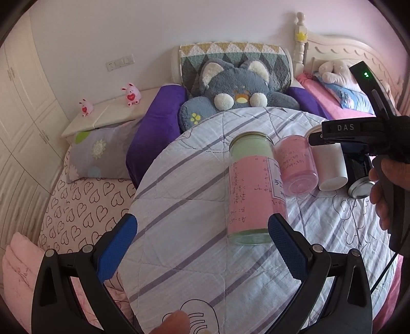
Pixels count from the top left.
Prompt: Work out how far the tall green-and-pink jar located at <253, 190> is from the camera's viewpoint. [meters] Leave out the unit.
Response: 0.150

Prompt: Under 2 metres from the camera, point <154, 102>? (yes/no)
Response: yes

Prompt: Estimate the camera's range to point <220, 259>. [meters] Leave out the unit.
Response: 0.163

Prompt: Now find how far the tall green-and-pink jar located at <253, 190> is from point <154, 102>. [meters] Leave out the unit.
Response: 0.713

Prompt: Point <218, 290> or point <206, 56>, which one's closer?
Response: point <218, 290>

